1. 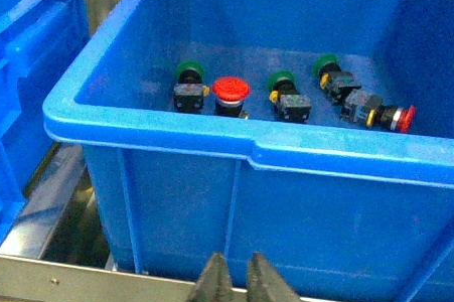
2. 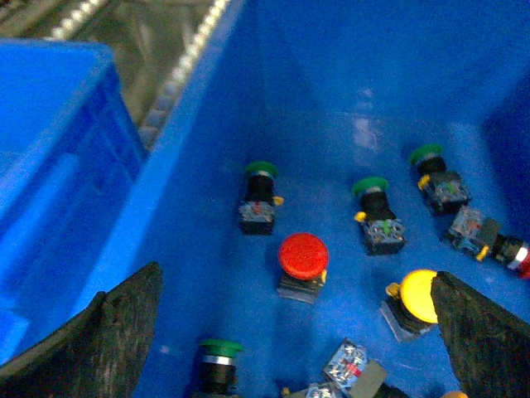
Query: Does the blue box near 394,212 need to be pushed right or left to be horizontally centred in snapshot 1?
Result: left
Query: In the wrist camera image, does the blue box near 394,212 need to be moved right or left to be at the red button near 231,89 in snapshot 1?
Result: left
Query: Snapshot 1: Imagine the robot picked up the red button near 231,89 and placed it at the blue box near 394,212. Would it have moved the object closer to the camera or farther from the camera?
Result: closer
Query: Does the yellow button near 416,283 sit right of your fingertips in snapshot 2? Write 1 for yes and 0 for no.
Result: 1
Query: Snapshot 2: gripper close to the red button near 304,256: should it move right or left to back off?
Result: left
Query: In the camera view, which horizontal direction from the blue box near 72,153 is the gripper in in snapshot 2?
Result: right
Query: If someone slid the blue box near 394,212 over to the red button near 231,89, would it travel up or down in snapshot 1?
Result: up
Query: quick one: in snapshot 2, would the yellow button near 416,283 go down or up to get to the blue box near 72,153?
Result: up
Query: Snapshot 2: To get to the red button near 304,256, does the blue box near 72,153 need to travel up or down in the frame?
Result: down
